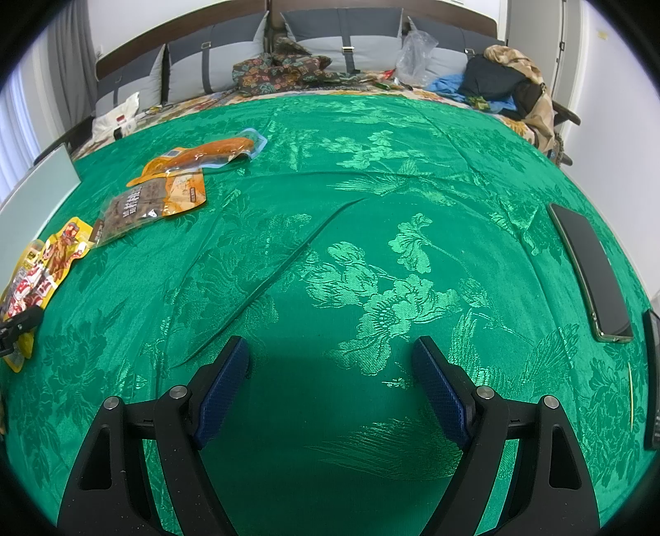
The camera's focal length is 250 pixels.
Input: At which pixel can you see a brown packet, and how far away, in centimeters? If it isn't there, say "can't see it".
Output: column 144, row 205, 18.0 cm
